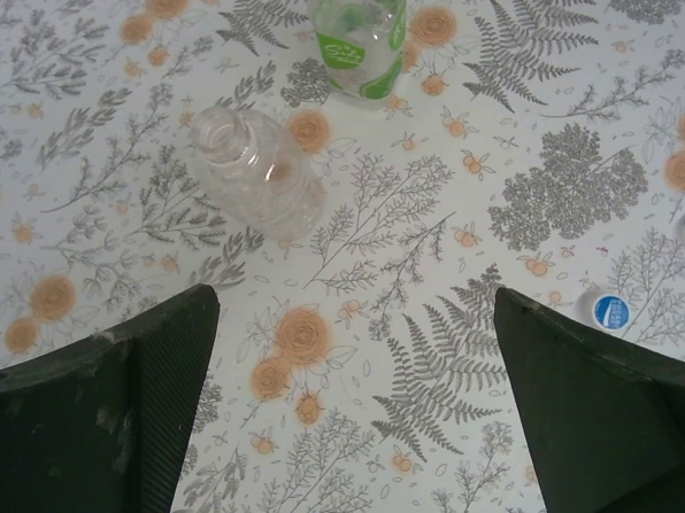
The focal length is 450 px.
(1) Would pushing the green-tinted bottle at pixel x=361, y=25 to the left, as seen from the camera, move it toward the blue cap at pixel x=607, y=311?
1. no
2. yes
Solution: 1
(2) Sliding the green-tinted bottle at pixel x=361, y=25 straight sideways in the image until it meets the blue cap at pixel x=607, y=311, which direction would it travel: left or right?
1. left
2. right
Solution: 2
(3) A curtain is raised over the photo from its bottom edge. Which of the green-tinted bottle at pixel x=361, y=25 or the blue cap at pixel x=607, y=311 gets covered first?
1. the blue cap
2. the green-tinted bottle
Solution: 1
